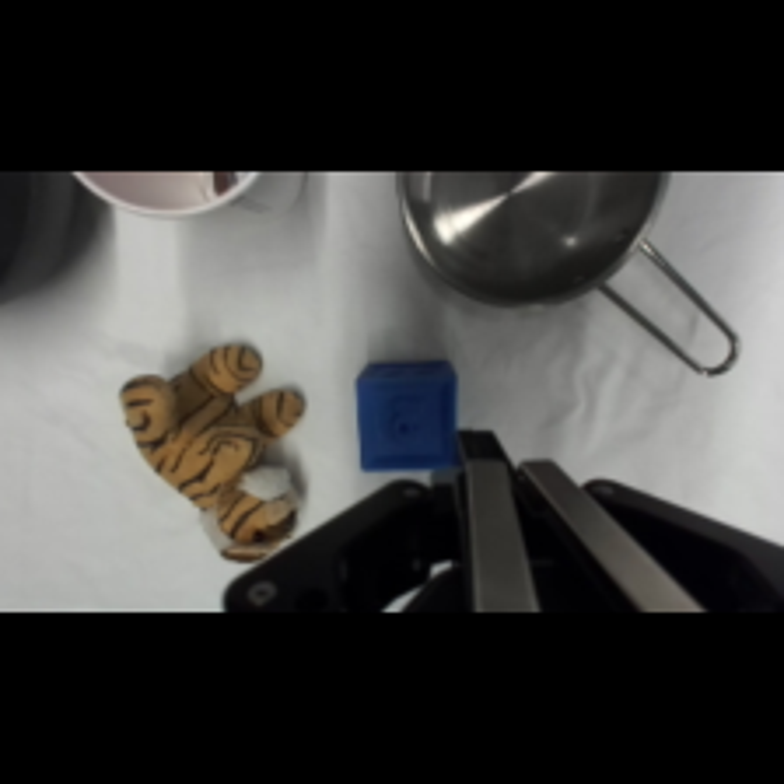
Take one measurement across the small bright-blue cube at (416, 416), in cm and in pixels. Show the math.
Real size ~ 5.4 cm
Edge pixels: (358, 416), (453, 416)
Size in the image = 453 - 358 = 95 px
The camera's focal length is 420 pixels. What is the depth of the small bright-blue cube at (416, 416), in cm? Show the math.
Depth = focal length * real size / size in the image = 420 * 5.4 / 95 = 23.9 cm
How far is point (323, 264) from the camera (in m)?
0.28
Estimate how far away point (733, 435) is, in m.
0.29
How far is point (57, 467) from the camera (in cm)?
31.7
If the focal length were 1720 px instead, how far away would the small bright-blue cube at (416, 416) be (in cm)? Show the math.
Depth = focal length * real size / size in the image = 1720 * 5.4 / 95 = 97.8 cm
